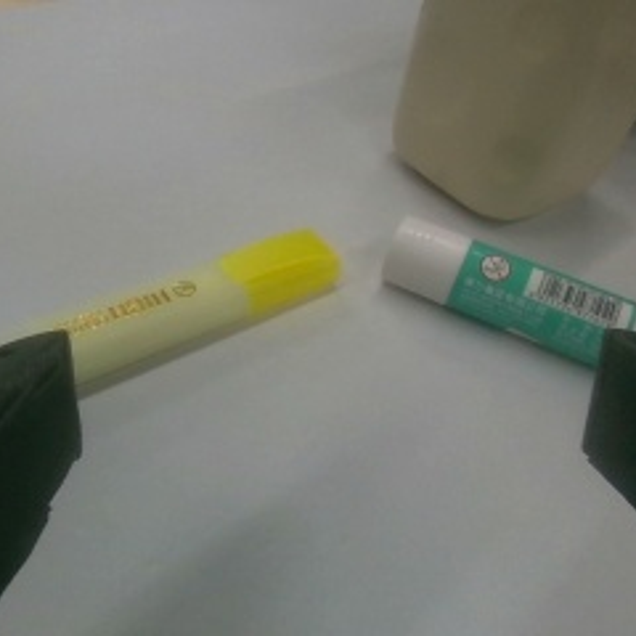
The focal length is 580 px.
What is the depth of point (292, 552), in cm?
14.6
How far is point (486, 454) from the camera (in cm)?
17.1
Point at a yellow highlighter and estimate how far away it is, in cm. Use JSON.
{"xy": [192, 300], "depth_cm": 18.5}
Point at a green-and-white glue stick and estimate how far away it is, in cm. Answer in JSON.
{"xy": [520, 290], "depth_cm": 19.1}
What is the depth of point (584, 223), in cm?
26.1
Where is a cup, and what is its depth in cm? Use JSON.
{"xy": [531, 94], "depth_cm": 20.4}
